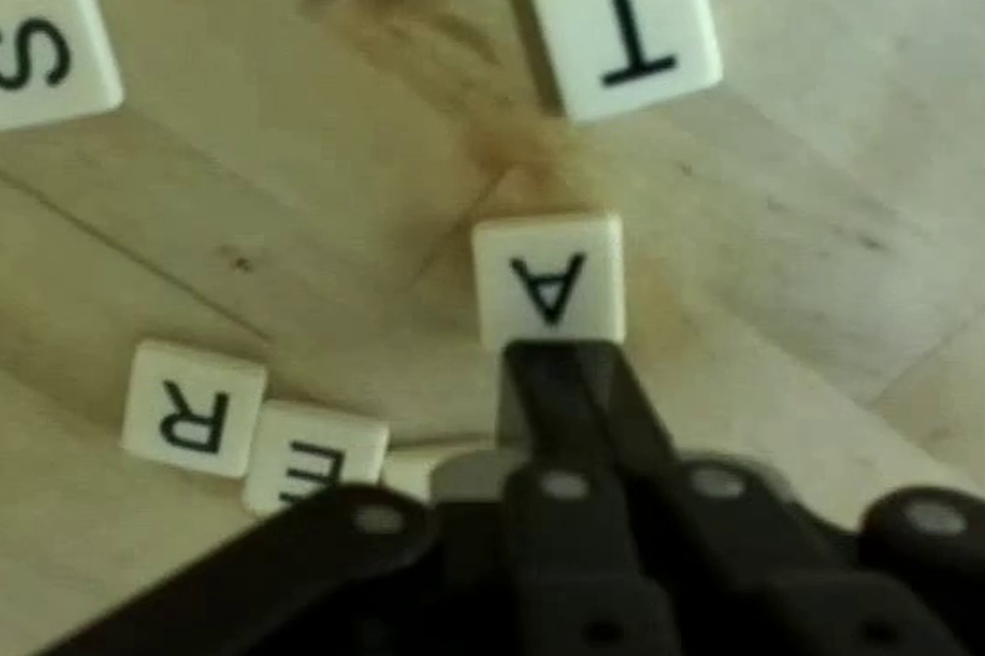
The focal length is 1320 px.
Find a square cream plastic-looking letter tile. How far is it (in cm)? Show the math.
Pixel: (200, 390)
Edges: (128, 395), (256, 423)
Size in pixels = sqrt((256 - 128)**2 + (423 - 395)**2) = 131 px
Real size ~ 1.9 cm
Distance from the camera = focal length * real size / size in pixels = 1320 * 1.9 / 131 = 19.1 cm
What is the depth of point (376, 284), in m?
0.179
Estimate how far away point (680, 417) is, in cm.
18.4
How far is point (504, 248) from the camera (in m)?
0.171
